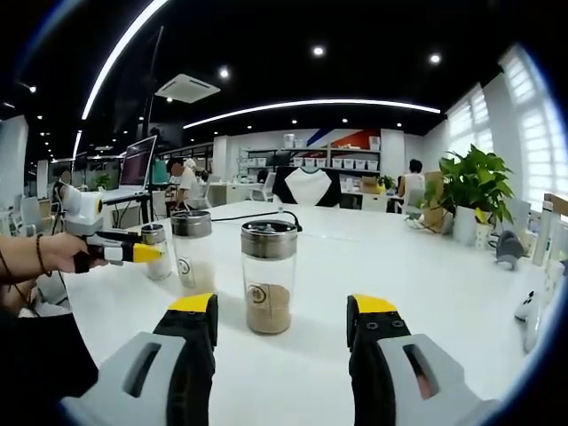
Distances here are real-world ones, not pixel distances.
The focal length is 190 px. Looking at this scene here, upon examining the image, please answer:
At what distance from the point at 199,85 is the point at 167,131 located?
135.5 centimetres

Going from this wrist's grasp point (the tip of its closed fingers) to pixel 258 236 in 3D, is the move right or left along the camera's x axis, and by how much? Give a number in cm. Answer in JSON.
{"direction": "left", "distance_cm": 3.1}

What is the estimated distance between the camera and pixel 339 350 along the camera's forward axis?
150 mm

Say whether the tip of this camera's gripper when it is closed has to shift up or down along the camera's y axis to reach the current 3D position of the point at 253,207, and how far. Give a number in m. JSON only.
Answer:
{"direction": "up", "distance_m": 0.085}

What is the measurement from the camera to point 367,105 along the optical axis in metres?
3.69

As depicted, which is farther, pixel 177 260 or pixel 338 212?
pixel 338 212

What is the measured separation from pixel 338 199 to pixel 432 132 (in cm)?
446.7

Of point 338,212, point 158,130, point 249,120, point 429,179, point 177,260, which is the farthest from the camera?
point 249,120

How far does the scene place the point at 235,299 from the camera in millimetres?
240

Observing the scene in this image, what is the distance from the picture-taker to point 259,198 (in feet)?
11.74

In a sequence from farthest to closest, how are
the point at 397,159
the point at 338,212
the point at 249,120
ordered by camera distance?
1. the point at 249,120
2. the point at 397,159
3. the point at 338,212

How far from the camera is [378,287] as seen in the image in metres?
0.27

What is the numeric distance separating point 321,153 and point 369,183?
2.72 m

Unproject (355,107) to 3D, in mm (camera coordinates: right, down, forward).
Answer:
(1873, -2676, 3982)

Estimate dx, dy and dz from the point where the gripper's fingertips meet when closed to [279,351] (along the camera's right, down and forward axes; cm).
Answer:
(-1.4, 8.5, 2.5)

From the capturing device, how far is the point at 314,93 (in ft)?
11.08

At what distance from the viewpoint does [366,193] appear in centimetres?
256.7

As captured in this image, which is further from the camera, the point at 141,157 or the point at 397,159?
the point at 397,159

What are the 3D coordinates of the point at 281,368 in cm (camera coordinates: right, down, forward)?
(0.0, 14.5, 12.9)

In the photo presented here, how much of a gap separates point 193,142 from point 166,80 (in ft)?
11.82

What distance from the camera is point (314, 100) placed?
325.5 cm

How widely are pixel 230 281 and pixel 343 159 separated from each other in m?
4.99

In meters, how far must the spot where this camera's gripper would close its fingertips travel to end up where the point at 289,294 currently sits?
0.06

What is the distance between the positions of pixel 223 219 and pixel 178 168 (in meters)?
1.84

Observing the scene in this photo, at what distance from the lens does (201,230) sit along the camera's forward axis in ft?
0.68

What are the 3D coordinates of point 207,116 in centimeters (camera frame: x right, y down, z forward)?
(-196.5, -252.3, 418.7)

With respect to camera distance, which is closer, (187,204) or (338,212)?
(338,212)
